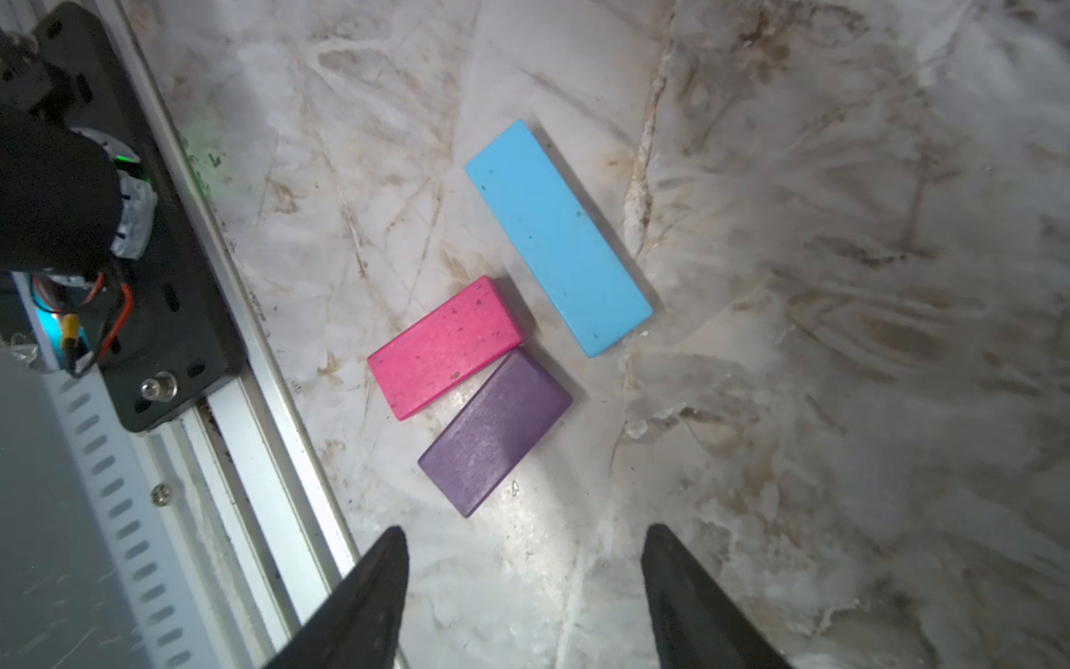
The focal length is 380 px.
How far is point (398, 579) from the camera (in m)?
0.090
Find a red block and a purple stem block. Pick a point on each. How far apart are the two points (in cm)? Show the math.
Red block: pixel (470, 330), depth ≈ 14.6 cm
Purple stem block: pixel (518, 405), depth ≈ 14.4 cm
Gap across the image ≈ 3.3 cm
Depth gap = 14.6 - 14.4 = 0.2 cm
Distance = sqrt(gap across the image^2 + depth gap^2) = sqrt(3.3^2 + 0.2^2) = 3.3 cm
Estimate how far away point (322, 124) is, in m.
0.174
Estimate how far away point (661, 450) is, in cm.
14.8
